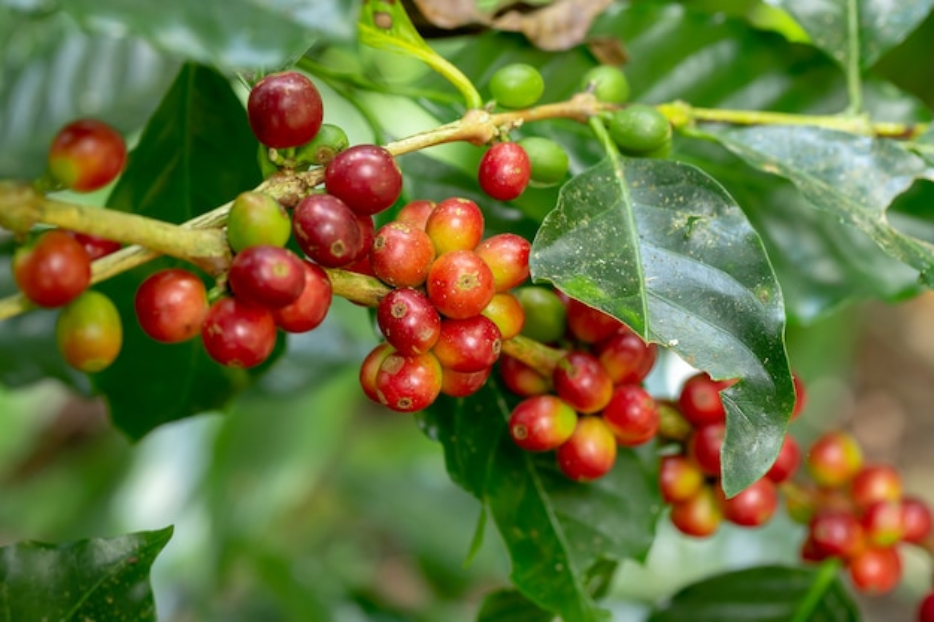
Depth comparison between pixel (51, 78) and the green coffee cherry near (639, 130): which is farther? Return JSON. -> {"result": "pixel (51, 78)"}
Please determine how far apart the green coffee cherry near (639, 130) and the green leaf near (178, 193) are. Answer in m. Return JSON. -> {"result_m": 0.097}
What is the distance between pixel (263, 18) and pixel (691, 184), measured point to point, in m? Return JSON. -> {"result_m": 0.087}
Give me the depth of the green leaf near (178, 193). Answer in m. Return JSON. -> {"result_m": 0.329}
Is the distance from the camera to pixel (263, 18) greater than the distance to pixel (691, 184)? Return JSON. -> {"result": false}
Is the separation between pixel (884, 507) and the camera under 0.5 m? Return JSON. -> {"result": true}
